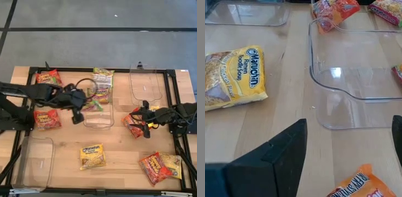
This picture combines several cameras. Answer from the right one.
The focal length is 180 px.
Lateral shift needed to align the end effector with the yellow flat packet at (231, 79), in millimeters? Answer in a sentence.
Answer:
The side-to-side move that centers the gripper on the yellow flat packet at (231, 79) is 170 millimeters left.
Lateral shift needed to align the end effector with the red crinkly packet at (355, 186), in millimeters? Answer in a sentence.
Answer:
The side-to-side move that centers the gripper on the red crinkly packet at (355, 186) is 19 millimeters right.
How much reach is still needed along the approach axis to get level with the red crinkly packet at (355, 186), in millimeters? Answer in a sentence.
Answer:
The forward distance from the fingertips along the gripper's pointing direction to the red crinkly packet at (355, 186) is 56 millimeters.
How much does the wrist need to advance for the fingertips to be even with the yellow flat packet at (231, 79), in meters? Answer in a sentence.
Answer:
The along-axis distance from the fingertips to the yellow flat packet at (231, 79) works out to 0.185 meters.
